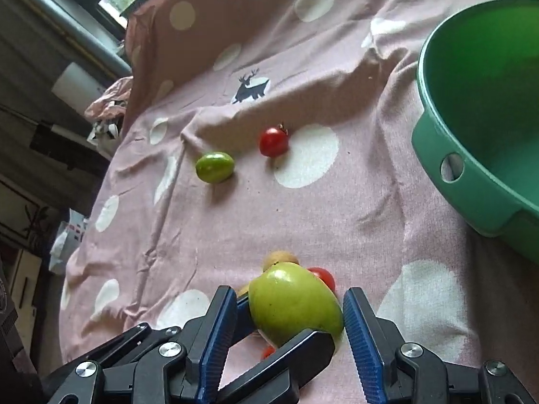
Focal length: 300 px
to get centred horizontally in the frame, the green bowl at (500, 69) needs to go left.
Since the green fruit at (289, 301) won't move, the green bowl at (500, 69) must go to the left in the image to meet it.
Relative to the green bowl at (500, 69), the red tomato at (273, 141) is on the left in the image.
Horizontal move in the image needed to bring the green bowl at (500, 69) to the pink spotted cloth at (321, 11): left.
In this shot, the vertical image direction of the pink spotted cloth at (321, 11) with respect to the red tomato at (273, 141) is up.
